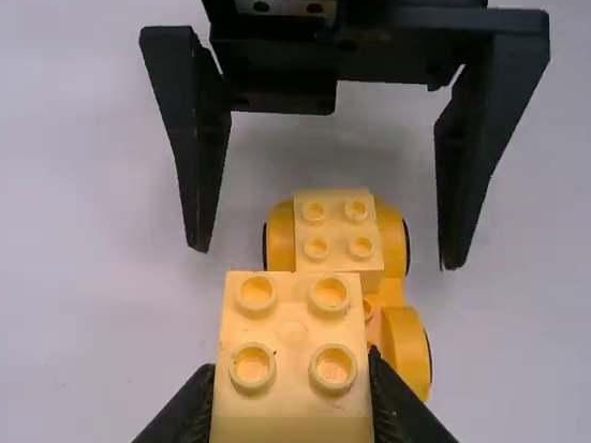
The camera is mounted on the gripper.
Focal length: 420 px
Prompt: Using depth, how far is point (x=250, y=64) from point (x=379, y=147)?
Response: roughly 9.0cm

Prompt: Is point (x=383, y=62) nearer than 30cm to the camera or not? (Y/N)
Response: Y

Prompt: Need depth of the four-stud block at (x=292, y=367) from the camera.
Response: roughly 8.7cm

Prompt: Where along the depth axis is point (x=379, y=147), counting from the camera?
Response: roughly 23.6cm

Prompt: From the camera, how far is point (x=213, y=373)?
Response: roughly 8.5cm

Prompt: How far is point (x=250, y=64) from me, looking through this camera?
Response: roughly 18.1cm

